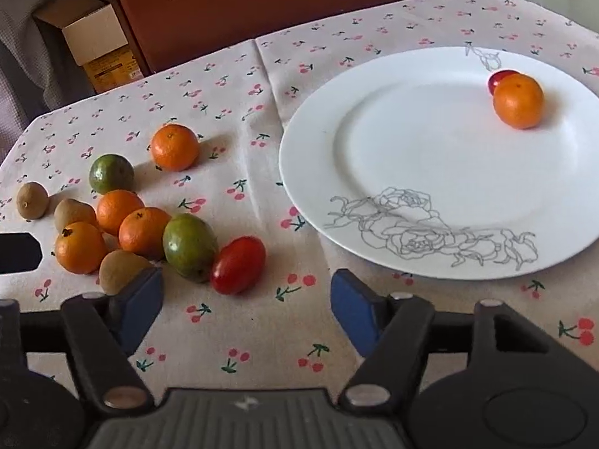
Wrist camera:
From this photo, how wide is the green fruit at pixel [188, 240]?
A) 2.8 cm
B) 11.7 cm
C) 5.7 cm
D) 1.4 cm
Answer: A)
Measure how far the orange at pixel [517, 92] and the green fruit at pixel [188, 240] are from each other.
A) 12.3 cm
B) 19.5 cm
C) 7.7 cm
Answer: B)
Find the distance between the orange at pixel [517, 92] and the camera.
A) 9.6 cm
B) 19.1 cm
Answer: B)
